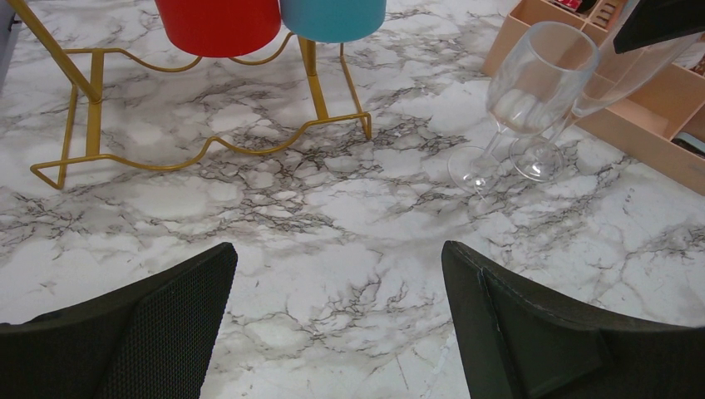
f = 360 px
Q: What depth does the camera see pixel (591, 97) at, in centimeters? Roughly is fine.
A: about 34 centimeters
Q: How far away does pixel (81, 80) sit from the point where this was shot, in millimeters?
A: about 359 millimeters
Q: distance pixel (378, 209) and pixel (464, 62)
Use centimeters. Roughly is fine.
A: about 28 centimeters
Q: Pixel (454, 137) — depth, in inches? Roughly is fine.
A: about 18 inches
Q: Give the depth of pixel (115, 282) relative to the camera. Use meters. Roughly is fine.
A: about 0.34 meters
